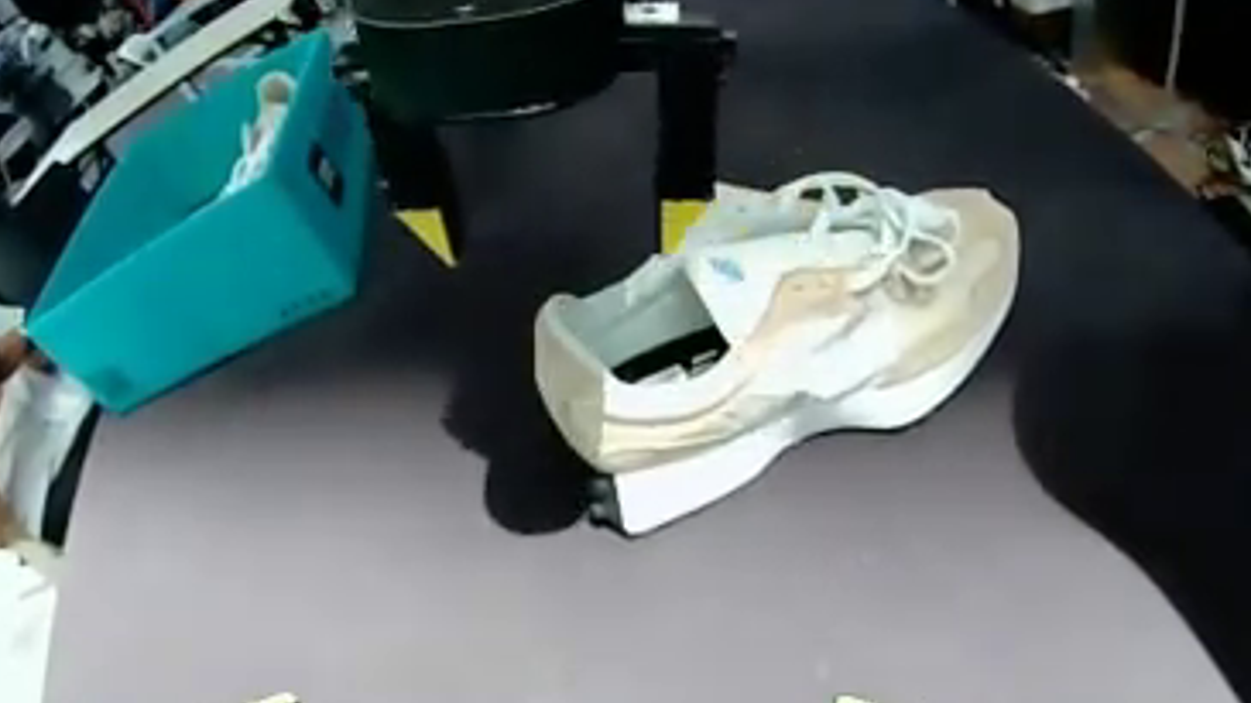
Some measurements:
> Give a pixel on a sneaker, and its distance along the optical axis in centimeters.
(x=783, y=330), 30.0 cm
